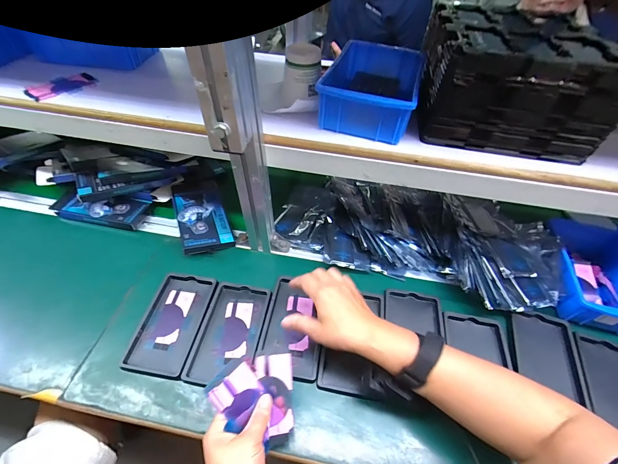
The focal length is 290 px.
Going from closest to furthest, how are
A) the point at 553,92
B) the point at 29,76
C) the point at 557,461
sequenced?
the point at 557,461
the point at 553,92
the point at 29,76

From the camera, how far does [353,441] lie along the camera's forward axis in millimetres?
379

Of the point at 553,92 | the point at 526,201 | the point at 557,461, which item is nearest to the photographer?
the point at 557,461

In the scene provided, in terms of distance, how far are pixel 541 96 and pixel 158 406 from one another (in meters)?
0.63

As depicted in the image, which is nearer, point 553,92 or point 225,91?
point 225,91

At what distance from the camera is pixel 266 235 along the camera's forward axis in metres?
0.52

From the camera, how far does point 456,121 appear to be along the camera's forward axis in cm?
39.1

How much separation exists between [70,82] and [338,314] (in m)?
0.57

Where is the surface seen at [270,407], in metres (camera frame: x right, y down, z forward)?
(-0.046, 0.208, 0.345)

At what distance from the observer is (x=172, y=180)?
625 millimetres

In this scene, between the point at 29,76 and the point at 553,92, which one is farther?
the point at 29,76

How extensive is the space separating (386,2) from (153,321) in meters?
1.15

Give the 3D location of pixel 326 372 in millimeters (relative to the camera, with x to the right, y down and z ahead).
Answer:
(25, 204, 426)

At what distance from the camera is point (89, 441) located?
48.9 centimetres

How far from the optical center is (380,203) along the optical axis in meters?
0.58

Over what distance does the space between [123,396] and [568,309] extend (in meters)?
0.69

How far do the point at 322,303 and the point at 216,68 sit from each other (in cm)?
27.8

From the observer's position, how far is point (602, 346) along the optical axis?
46.4 cm

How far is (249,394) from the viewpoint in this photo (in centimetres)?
34.4

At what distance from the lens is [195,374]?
0.42 metres

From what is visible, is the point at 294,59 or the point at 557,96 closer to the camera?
the point at 557,96

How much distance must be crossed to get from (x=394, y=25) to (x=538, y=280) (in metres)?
0.97

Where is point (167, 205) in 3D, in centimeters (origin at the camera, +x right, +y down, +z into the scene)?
(-30.2, -5.6, 62.3)
